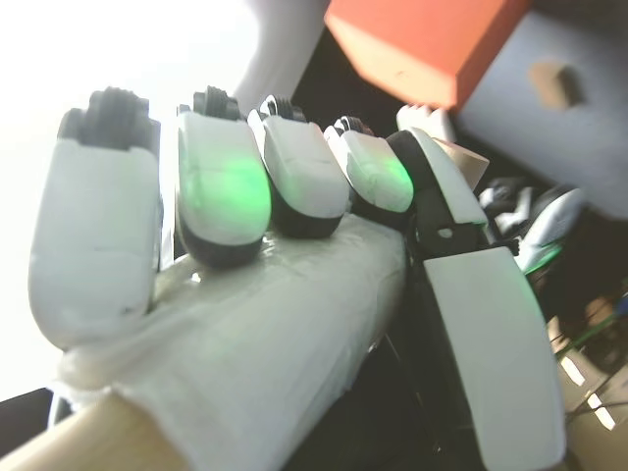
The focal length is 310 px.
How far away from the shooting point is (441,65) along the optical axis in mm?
188

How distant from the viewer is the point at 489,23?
6.88 inches

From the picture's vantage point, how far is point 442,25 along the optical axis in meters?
0.183

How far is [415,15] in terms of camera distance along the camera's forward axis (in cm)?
18.6

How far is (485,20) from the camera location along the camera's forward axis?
175 millimetres
